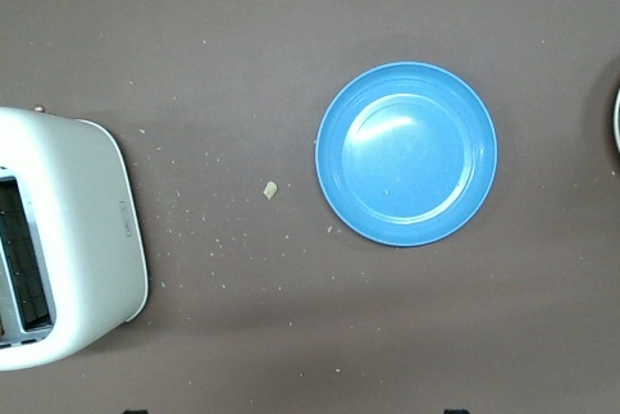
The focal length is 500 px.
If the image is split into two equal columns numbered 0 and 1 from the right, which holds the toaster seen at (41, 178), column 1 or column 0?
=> column 1
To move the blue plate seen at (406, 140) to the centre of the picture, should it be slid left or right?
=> left
